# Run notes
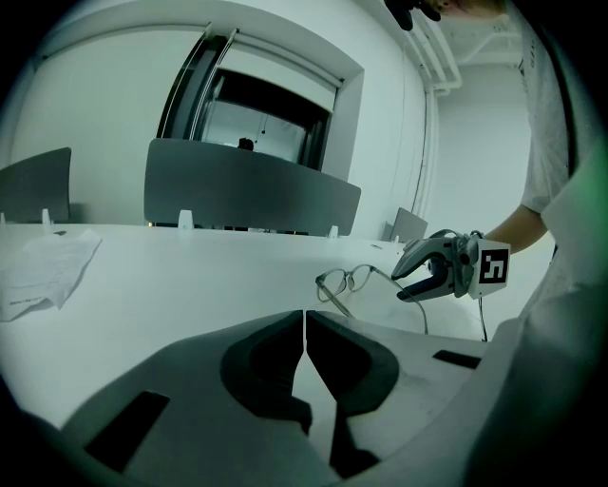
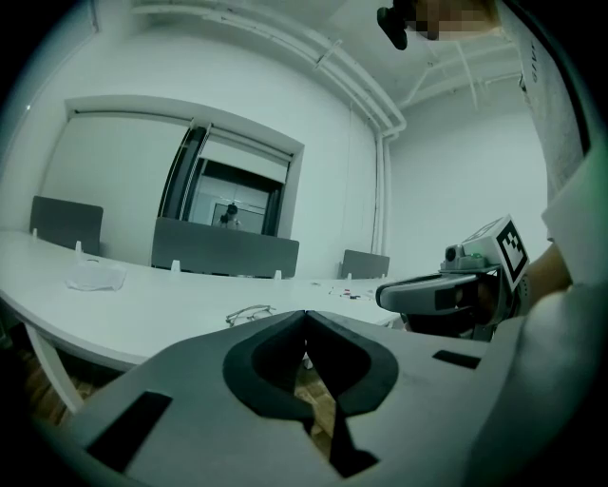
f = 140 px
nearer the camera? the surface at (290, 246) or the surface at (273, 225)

the surface at (290, 246)

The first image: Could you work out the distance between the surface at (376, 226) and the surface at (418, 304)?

roughly 0.865 meters

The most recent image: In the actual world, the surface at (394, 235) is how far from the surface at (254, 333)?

roughly 1.989 meters

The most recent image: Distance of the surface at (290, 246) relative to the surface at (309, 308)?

roughly 0.478 meters

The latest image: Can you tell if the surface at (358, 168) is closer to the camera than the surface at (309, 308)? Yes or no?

no

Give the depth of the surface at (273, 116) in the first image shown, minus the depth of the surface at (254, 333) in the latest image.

0.763 meters

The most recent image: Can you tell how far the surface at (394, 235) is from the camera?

roughly 1.669 meters

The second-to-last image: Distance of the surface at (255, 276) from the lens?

roughly 0.244 meters

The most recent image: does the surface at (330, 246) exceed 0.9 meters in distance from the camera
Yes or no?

yes

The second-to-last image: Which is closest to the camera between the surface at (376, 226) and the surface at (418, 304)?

the surface at (418, 304)

